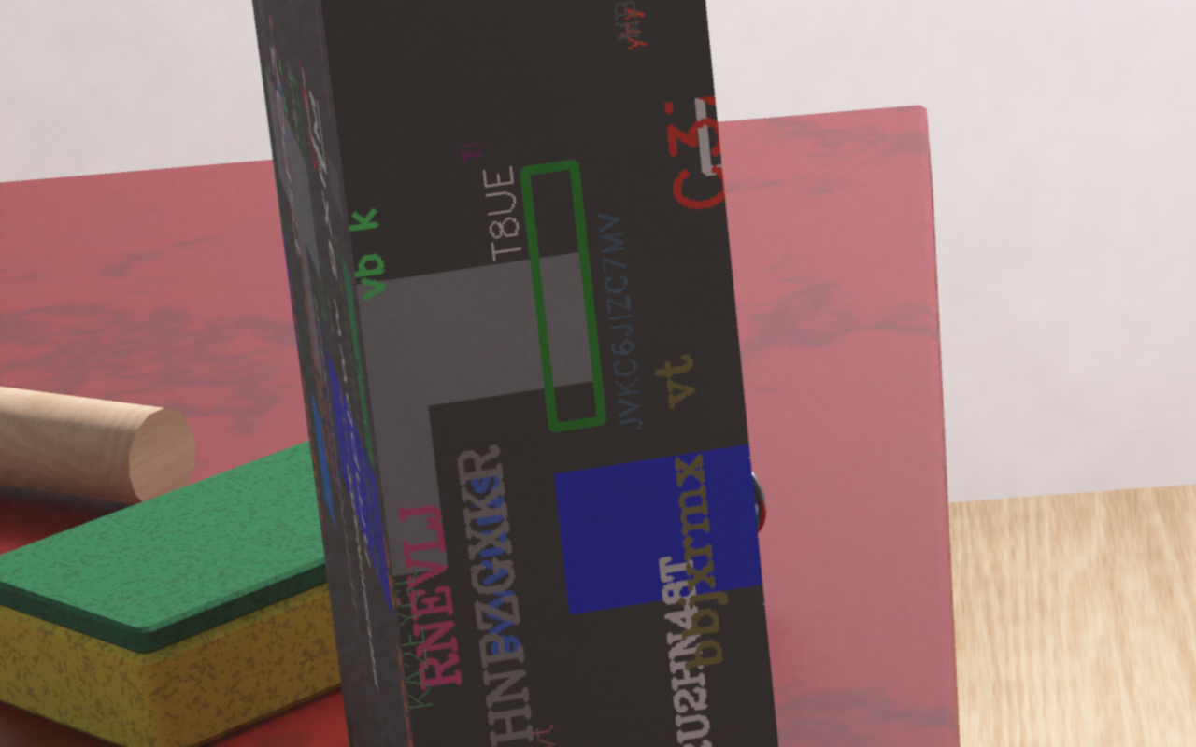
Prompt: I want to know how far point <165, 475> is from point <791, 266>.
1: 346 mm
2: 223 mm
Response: 2

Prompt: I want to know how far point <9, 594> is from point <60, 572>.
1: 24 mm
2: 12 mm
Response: 2

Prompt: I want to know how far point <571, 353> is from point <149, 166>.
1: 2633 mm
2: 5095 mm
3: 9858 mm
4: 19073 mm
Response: 1

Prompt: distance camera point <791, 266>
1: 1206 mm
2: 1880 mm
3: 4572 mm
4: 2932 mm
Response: 1

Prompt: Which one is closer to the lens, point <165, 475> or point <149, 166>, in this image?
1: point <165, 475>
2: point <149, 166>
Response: 1

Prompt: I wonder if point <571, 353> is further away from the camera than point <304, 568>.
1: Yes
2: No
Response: 2

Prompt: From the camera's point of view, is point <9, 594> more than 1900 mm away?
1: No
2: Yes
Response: 1

